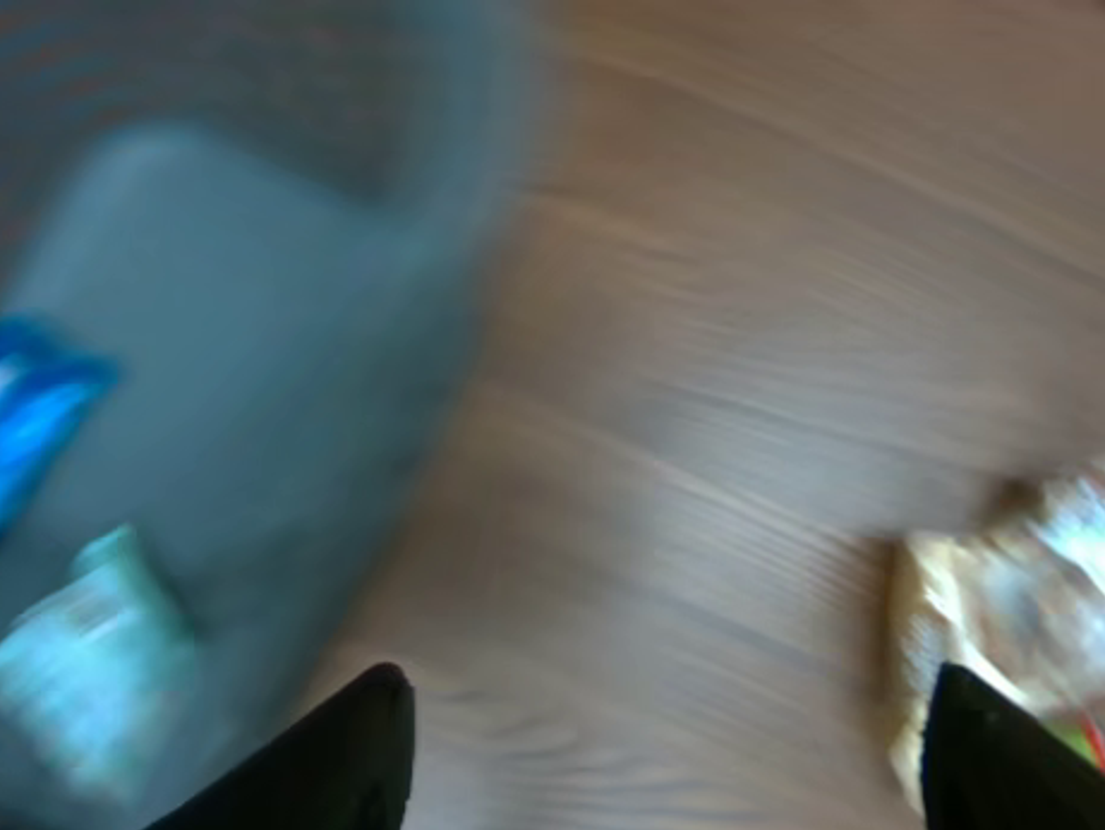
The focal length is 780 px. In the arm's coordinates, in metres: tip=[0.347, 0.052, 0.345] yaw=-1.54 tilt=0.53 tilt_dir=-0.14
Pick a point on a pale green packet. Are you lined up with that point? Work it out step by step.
Pale green packet: pixel (87, 675)
Going straight down, the gripper lands at: (598, 533)
Gap right in the image: about -0.267 m
Gap up in the image: about -0.074 m
Image right, in the arm's axes = (cos(yaw), sin(yaw)) = (cos(-1.54), sin(-1.54)) = (0.031, -1.000)
Image up, in the arm's axes = (-sin(yaw), cos(yaw)) = (1.000, 0.031)
Move = gap right * image right + gap up * image up = -0.267 * (0.031, -1.000) + (-0.074) * (1.000, 0.031) = (-0.082, 0.265) m
Goal = tip + move = (0.347, 0.052) + (-0.082, 0.265) = (0.265, 0.317) m
Distance to move = sqrt((-0.082)^2 + 0.265^2) = 0.277 m
Lined up (within 0.02 m)? 0.277 >= 0.02, so no
